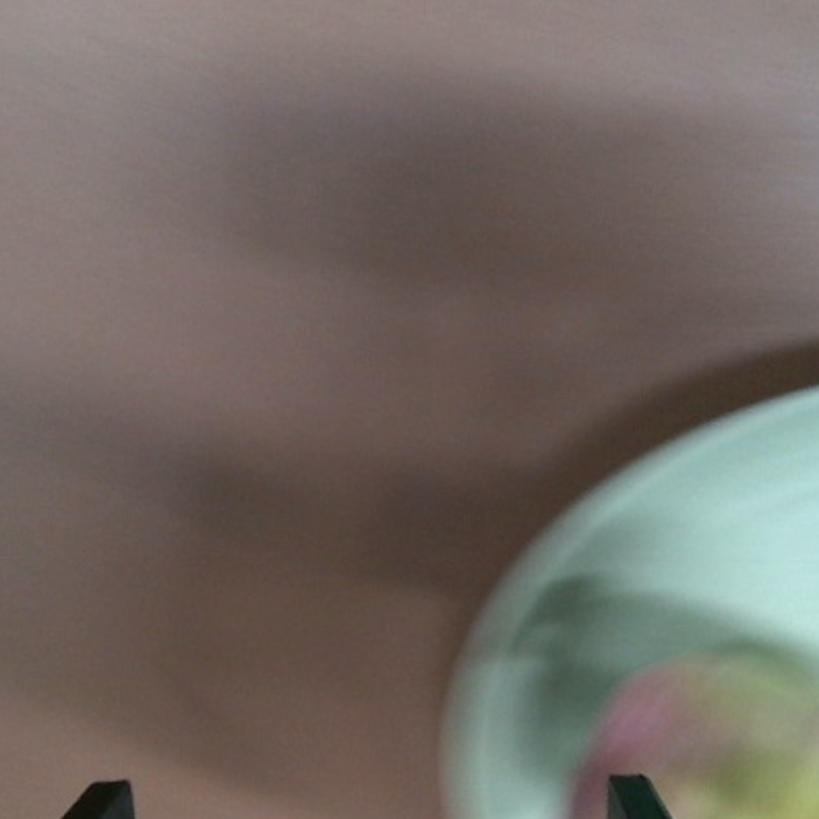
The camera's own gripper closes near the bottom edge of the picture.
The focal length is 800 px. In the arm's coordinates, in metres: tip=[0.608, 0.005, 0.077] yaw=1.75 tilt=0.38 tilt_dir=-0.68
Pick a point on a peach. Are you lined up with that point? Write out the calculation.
Peach: pixel (751, 799)
Where the gripper would land: (459, 619)
Error right in the image ≈ 0.076 m
Error up in the image ≈ -0.007 m
Image right, in the arm's axes = (cos(yaw), sin(yaw)) = (cos(1.75), sin(1.75)) = (-0.178, 0.984)
Image up, in the arm's axes = (-sin(yaw), cos(yaw)) = (-0.984, -0.178)
Move = error right × image right + error up × image up = 0.076 × (-0.178, 0.984) + (-0.007) × (-0.984, -0.178) = (-0.007, 0.076) m
New position = tip + move = (0.608, 0.005) + (-0.007, 0.076) = (0.601, 0.081) m
Length of the move = √((-0.007)² + 0.076²) = 0.076 m
Lined up (within 0.02 m)? 0.076 ≥ 0.02, so no
